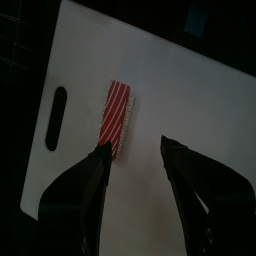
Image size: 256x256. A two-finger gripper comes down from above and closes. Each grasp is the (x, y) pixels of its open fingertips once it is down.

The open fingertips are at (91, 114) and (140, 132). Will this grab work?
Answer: Yes

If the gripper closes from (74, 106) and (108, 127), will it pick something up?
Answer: No

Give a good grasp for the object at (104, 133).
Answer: [[99, 109], [135, 128]]

